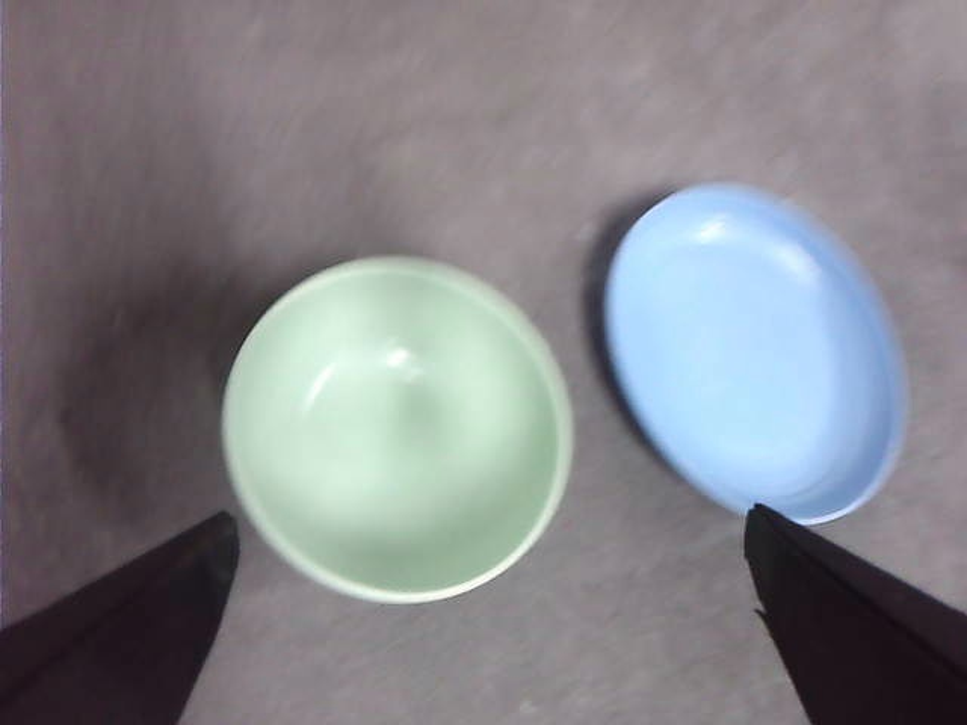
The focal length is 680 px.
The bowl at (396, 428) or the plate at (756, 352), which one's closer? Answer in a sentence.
The closer one is the bowl.
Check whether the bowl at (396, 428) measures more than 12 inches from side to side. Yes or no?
No
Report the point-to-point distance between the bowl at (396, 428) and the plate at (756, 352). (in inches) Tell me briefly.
About 8.7 inches.
